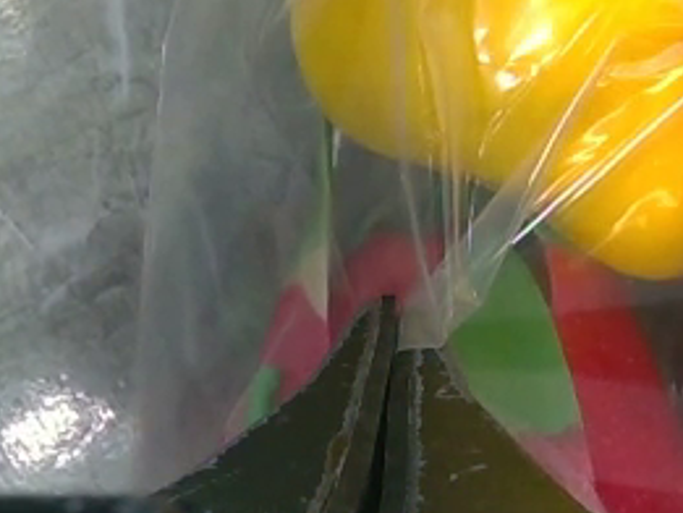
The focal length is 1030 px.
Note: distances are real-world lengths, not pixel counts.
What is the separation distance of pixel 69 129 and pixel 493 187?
0.095 metres

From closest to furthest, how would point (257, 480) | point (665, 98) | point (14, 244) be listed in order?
point (257, 480)
point (665, 98)
point (14, 244)

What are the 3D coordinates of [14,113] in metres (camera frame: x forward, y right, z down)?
(0.200, -0.062, -0.027)

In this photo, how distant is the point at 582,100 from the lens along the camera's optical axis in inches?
5.46

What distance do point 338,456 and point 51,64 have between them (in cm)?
13.3

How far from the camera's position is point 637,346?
0.150 metres

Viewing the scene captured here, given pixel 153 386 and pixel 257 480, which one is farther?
pixel 153 386

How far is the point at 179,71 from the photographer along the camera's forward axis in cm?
20.4

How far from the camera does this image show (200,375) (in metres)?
0.219

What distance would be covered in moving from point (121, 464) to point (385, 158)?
10.0 centimetres

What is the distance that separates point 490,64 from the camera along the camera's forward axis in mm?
136

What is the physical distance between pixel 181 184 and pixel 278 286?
0.029 metres

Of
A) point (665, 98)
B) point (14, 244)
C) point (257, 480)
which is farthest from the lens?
point (14, 244)

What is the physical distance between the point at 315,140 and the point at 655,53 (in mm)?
88

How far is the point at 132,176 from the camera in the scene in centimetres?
20.7

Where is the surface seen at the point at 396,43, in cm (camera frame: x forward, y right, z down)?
(14.4, 0.8, -3.0)

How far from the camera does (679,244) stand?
0.473 ft

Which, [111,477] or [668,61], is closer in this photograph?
[668,61]

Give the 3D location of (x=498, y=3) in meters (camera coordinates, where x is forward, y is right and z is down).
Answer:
(0.134, 0.021, -0.034)

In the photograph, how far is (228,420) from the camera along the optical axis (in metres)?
0.222

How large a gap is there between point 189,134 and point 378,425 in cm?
11.8

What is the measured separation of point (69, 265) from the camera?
0.209m

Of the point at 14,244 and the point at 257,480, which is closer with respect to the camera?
the point at 257,480
